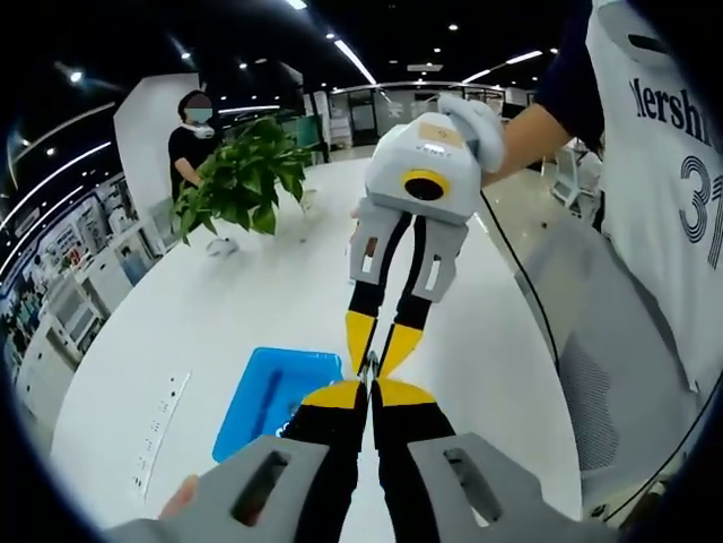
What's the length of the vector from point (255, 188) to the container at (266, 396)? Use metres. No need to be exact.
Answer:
0.37 m
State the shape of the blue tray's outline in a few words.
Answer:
Roughly rectangular
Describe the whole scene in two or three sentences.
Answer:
Two grey and black grippers with yellow tips meet over a white table in a large indoor workspace with a dark ceiling and bright lights. A blue tray and a white power strip lie on the table, and a green leafy plant is farther back. One person in dark clothing stands behind the plant, and another in a white jersey with the number 31 is on the right.
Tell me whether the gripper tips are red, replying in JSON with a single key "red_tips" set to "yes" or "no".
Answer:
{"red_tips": "no"}
